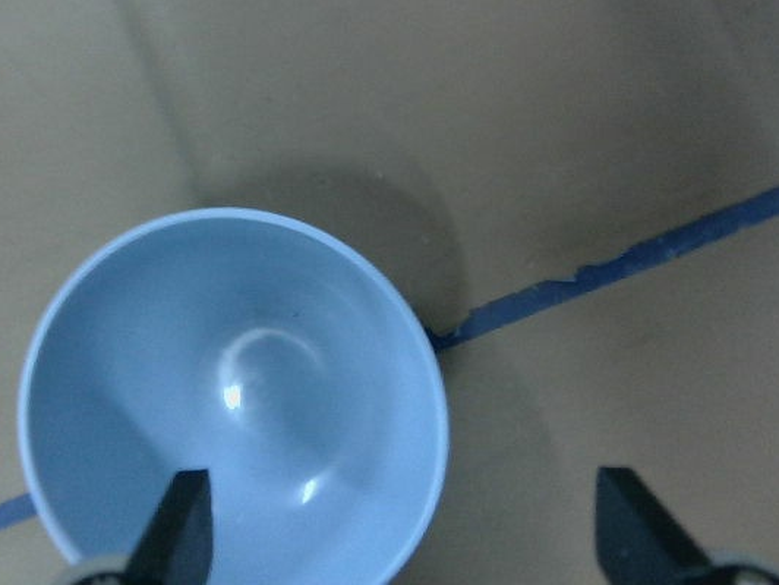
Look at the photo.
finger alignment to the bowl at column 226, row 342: Left: 6.0 cm; up: 0.8 cm
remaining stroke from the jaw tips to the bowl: 9.3 cm
